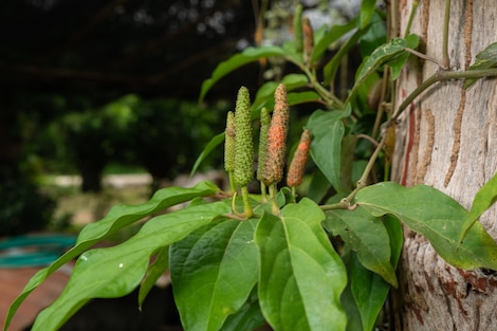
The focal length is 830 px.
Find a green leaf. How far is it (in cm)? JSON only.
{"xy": [110, 227], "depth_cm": 39.2}
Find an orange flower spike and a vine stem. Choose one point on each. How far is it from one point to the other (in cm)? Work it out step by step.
Orange flower spike: pixel (277, 139), depth ≈ 40.7 cm
Vine stem: pixel (463, 76), depth ≈ 43.8 cm
Gap across the image ≈ 10.3 cm
Depth gap = 43.8 - 40.7 = 3.1 cm
Distance = √(gap across the image² + depth gap²) = √(10.3² + 3.1²) = 10.8 cm
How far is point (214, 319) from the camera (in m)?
0.362
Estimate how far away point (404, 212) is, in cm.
41.1
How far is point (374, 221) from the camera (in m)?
0.420
